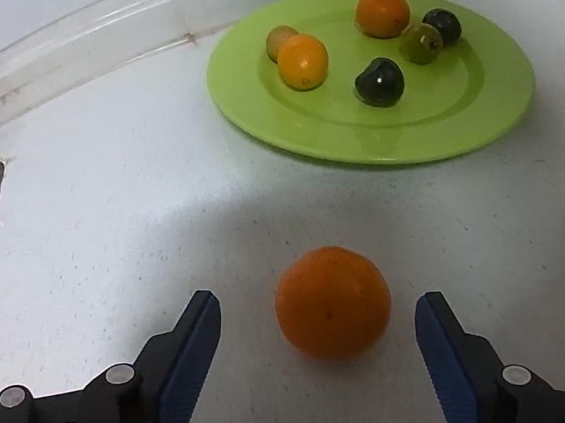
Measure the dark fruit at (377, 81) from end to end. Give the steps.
Actual size ≈ 2.6 cm
Opposite edges: (365, 69), (398, 100)
Apparent size = √((398 - 365)² + (100 - 69)²) = 45 px
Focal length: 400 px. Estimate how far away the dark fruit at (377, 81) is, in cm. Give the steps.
Depth = focal length × actual size / apparent size = 400 × 2.6 / 45 = 23.1 cm
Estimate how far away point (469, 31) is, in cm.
26.8
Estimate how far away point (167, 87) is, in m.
0.271
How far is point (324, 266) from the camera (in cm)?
13.2
